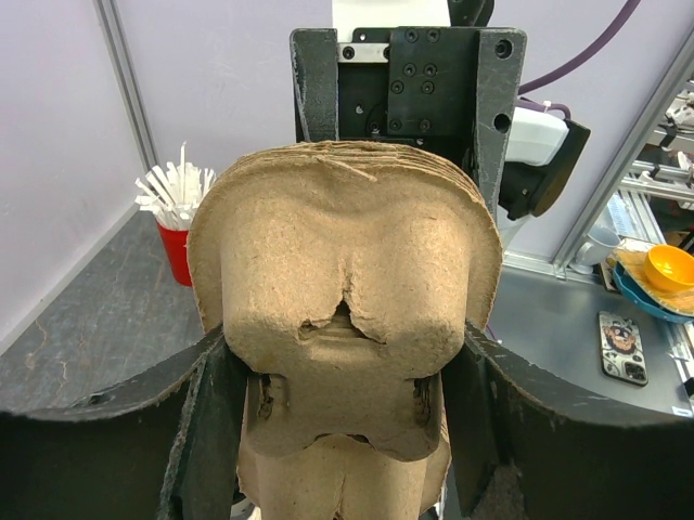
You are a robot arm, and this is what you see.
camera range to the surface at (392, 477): 15.0 cm
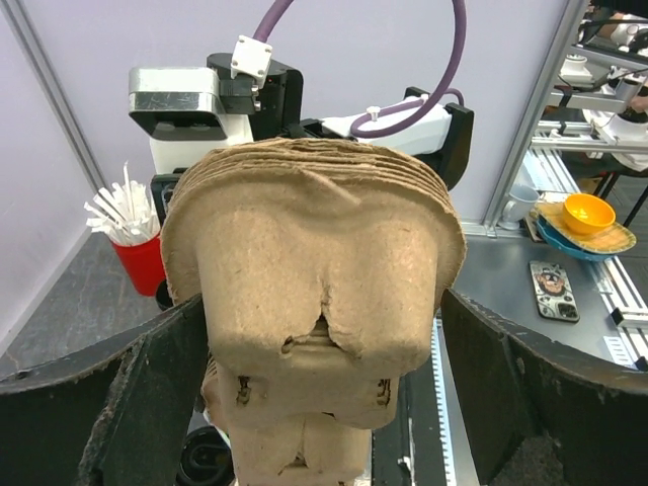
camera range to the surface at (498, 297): 86.8 cm
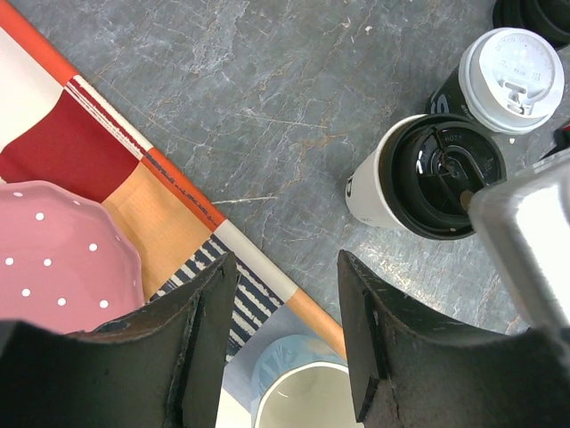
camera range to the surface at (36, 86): 31.3 cm
